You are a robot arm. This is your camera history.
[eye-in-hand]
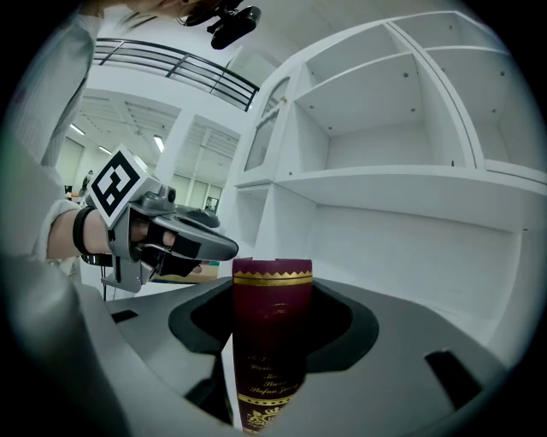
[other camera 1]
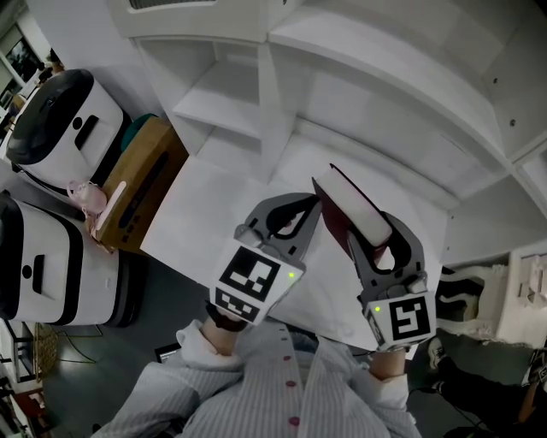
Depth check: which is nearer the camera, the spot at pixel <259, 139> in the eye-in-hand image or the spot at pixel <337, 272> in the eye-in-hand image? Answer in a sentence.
The spot at pixel <337, 272> in the eye-in-hand image is in front.

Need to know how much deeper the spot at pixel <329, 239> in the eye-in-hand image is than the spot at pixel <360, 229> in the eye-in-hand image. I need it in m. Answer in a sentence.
The gap is 0.080 meters.

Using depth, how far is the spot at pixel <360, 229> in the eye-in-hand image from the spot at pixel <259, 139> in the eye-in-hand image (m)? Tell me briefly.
Somewhere around 0.517 meters.

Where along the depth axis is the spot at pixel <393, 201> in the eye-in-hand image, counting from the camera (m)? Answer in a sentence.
I'd say 0.227 meters.

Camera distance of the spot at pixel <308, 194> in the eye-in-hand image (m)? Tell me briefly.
Maybe 0.393 meters.

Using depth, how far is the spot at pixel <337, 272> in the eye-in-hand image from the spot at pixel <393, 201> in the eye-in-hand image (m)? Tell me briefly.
Best guess: 0.277 meters.

